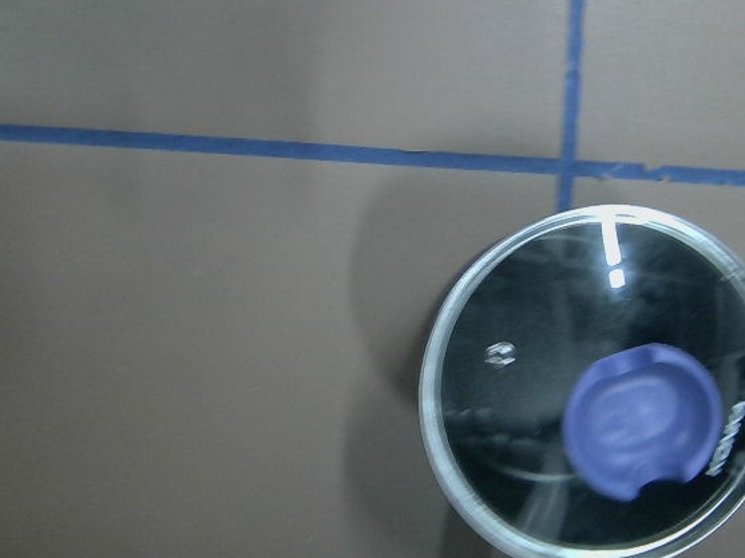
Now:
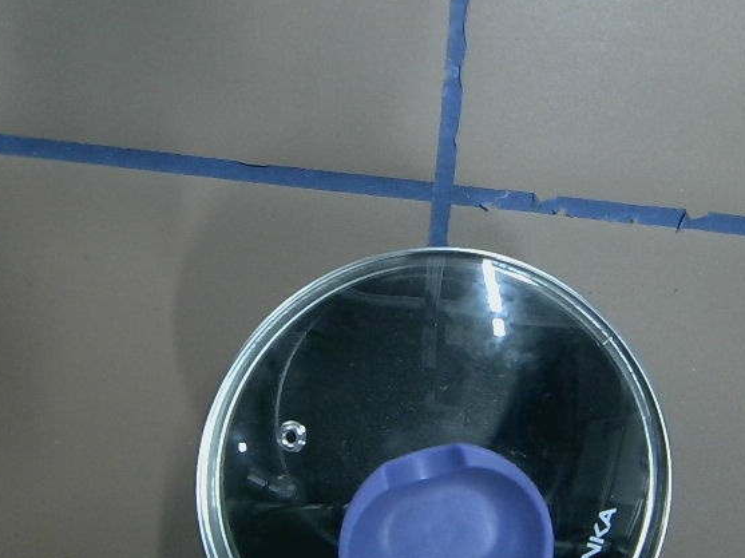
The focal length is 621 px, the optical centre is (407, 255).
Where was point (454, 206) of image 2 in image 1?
[576, 178]
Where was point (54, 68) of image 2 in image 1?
[242, 78]
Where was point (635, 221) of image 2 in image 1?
[727, 183]
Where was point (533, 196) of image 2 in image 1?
[641, 166]
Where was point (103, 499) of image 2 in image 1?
[298, 430]
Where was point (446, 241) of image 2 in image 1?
[570, 207]
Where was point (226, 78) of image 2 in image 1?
[384, 80]
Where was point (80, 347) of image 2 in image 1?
[275, 307]
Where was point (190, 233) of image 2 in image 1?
[360, 210]
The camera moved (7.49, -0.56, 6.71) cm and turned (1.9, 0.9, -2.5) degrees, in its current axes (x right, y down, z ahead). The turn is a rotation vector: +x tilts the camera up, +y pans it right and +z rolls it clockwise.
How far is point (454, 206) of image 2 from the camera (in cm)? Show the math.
In image 1: (576, 178)
Lens distortion: small
With the camera's turn undone = (576, 178) rotated by (-1.9, -0.9, 2.5) degrees = (568, 206)
Shift in x = 568 - 454 = 114 px
Pixels from centre = 568 - 407 = 161 px
Depth = (focal length · move right - pixels from centre · move ahead) / shift = (621 · 7.49 - 161 · 6.71) / 114 = (4651.29 - 1080.31) / 114 = 3570.98 / 114 = 31.3 cm
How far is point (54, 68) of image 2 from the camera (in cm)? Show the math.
In image 1: (242, 78)
Lens distortion: small
With the camera's turn undone = (242, 78) rotated by (-1.9, -0.9, 2.5) degrees = (240, 92)
Shift in x = 240 - 54 = 186 px
Pixels from centre = 240 - 407 = -167 px
Depth = (focal length · move right - pixels from centre · move ahead) / shift = (621 · 7.49 - (-167) · 6.71) / 186 = (4651.29 - (-1120.57)) / 186 = 5771.86 / 186 = 31.0 cm
